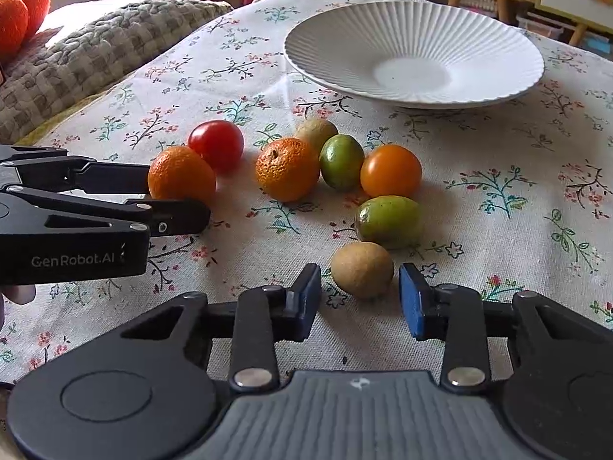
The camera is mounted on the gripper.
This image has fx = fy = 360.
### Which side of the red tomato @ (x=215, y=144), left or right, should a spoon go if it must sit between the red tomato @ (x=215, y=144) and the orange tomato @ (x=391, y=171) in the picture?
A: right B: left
A

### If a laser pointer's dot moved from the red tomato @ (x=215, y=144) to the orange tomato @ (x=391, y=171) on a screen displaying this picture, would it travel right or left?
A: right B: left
A

